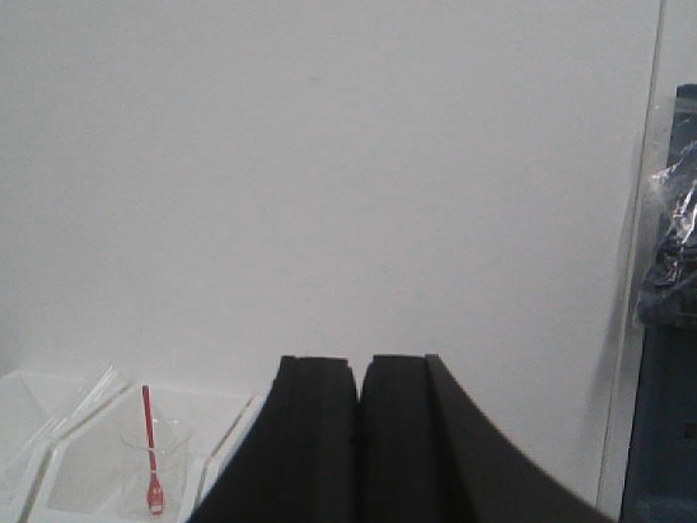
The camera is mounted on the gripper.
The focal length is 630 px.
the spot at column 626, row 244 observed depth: 76.8 cm
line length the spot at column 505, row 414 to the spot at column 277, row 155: 43.7 cm
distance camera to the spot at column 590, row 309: 78.2 cm
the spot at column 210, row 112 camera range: 78.9 cm
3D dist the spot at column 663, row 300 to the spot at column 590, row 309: 8.2 cm
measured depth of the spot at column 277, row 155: 78.9 cm
